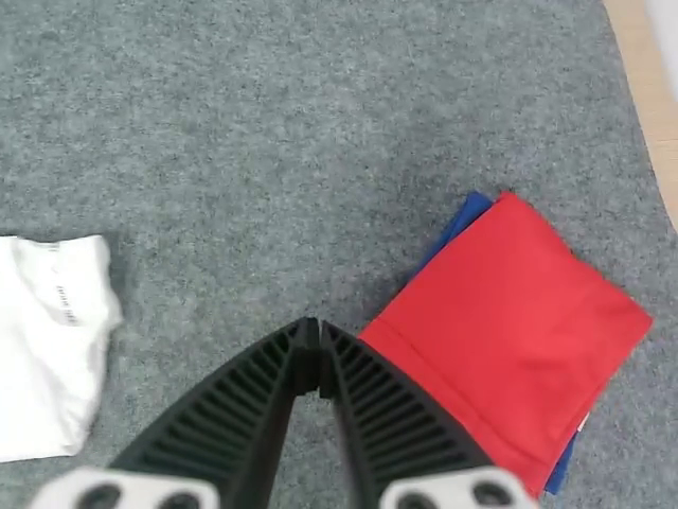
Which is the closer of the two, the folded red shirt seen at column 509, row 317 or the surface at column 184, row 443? the surface at column 184, row 443
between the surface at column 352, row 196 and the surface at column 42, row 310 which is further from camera the surface at column 352, row 196
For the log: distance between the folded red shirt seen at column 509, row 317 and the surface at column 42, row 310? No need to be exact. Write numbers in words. twenty-nine centimetres
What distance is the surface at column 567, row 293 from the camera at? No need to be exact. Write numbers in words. thirty-three centimetres
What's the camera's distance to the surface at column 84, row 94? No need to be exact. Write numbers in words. thirty-four centimetres
